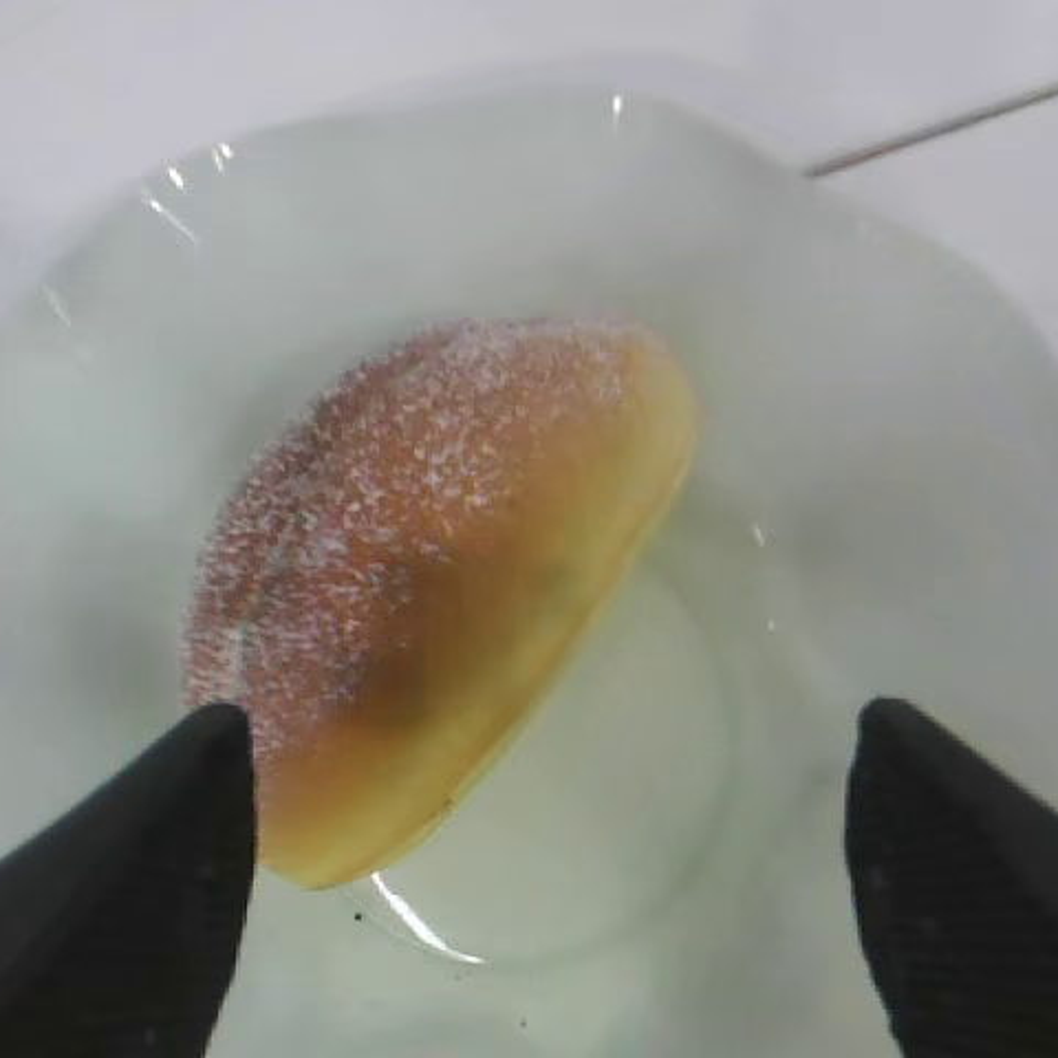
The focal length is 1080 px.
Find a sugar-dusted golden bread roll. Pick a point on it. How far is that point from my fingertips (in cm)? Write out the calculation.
Where the fingertips would meet: at (550, 777), depth ≈ 12.0 cm
Sugar-dusted golden bread roll: at (441, 587), depth ≈ 16.5 cm
Forward = object depth - fingertip depth = 16.5 - 12.0 = 4.5 cm
Right of the fingertips ≈ -1.6 cm
Down from the fingertips ≈ -1.7 cm
Distance = √(forward² + right² + down²) = √(4.5² + (-1.6)² + (-1.7)²) = 5.1 cm
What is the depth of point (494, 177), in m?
0.20
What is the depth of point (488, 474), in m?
0.17
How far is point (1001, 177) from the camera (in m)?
0.25
